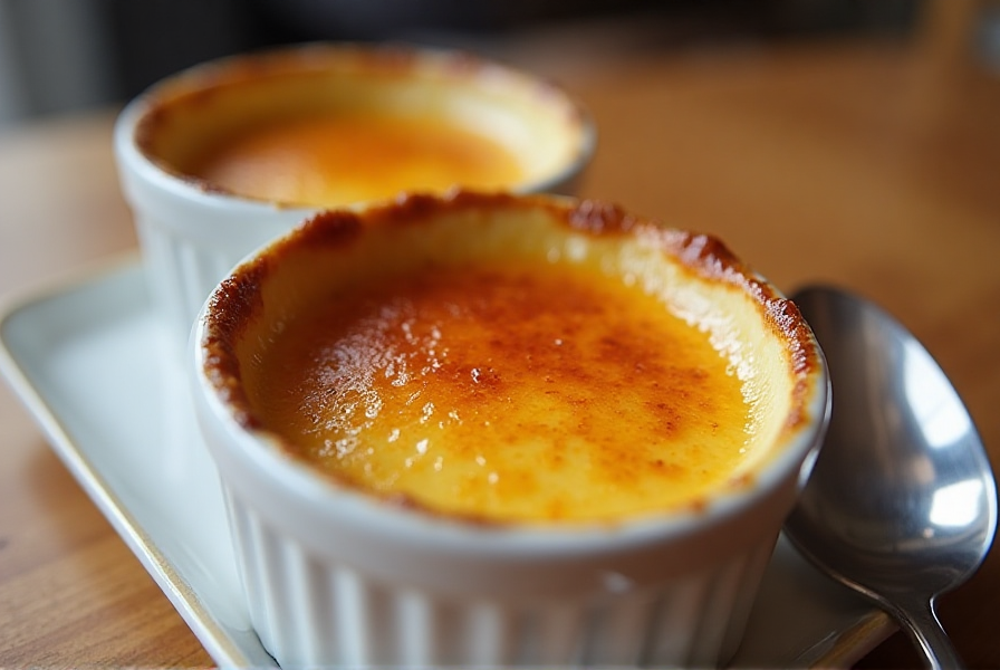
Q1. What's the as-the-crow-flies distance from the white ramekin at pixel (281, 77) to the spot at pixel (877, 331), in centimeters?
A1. About 12.8 cm.

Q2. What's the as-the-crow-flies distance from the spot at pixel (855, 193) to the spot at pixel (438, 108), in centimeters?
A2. About 9.7 cm.

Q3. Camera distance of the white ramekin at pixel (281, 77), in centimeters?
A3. It's about 29.3 cm away.

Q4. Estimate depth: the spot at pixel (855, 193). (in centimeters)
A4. Maybe 32.8 cm.

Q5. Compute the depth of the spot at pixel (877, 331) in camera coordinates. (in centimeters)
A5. I'd say 23.9 cm.

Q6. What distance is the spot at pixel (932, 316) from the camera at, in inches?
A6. 10.9 in from the camera.

